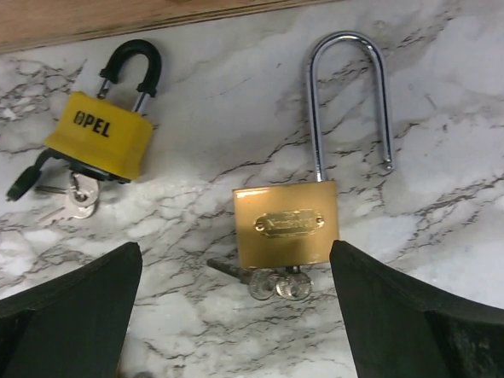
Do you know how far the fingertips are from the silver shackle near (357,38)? 137 mm
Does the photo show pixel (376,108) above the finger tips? Yes
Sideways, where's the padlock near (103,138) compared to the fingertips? Left by 69 mm
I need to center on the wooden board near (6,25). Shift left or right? Left
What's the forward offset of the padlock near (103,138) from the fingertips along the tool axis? 58 mm
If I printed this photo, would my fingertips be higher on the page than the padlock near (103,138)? No
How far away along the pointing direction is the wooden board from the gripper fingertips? 120 mm
